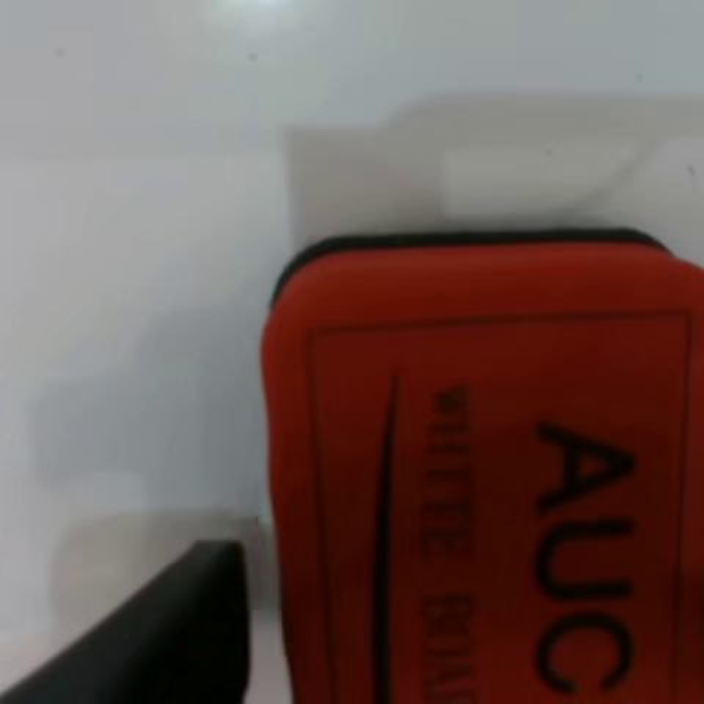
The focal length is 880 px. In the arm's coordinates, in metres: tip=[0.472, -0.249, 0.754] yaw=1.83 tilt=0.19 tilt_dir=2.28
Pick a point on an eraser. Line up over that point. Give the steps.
Eraser: pixel (499, 470)
Where the gripper would land: (500, 585)
Error right in the image ≈ -0.001 m
Error up in the image ≈ 0.017 m
Image right, in the arm's axes = (cos(yaw), sin(yaw)) = (cos(1.83), sin(1.83)) = (-0.256, 0.967)
Image up, in the arm's axes = (-sin(yaw), cos(yaw)) = (-0.967, -0.256)
Move = error right × image right + error up × image up = -0.001 × (-0.256, 0.967) + 0.017 × (-0.967, -0.256) = (-0.016, -0.005) m
Target = tip + move = (0.472, -0.249) + (-0.016, -0.005) = (0.456, -0.254) m
Distance to move = √((-0.016)² + (-0.005)²) = 0.017 m
Lined up to begin with (within 0.02 m)? 0.017 < 0.02, so yes
